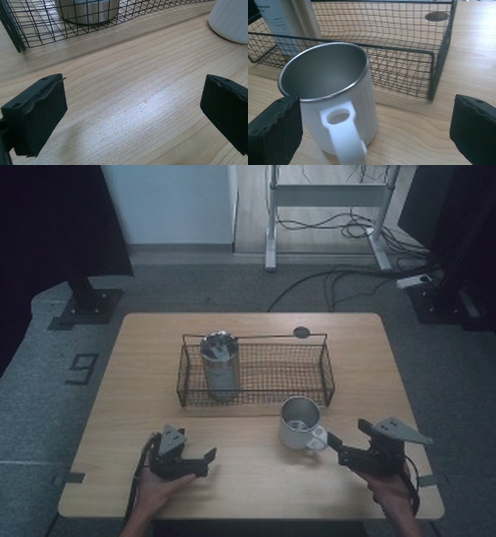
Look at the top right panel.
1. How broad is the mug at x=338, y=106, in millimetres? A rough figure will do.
74
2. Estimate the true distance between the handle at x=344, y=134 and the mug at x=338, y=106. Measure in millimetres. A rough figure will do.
24
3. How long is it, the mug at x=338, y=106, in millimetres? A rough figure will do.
124
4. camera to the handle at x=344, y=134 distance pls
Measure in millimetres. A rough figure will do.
136
